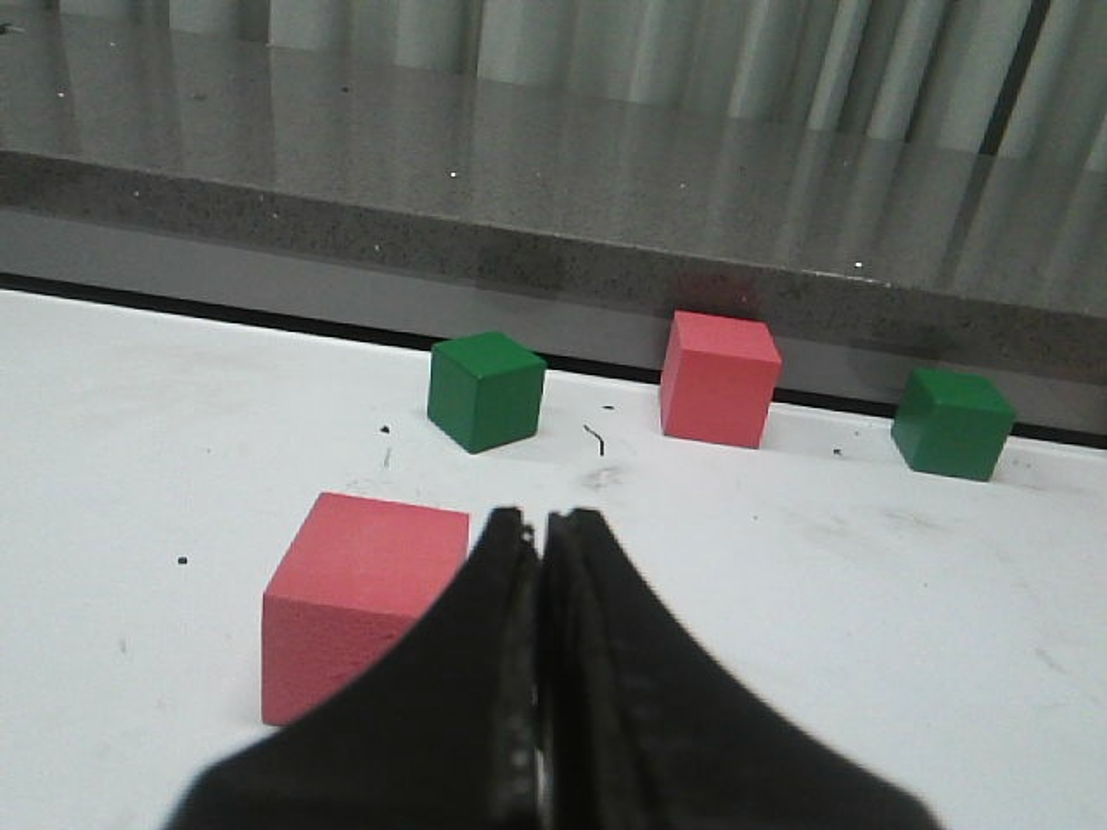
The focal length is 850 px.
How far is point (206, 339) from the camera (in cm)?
56.0
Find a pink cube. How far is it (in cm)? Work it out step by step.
Location: (720, 372)
Endpoints: (710, 442), (729, 319)
Span in pixels = √((729 - 710)² + (442 - 319)²) = 124 px
Physical span ≈ 8.0 cm
Distance from the camera = focal length · physical span / span in pixels = 850 · 8.0 / 124 = 54.8 cm
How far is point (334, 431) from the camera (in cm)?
48.3
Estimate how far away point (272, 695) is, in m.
0.295
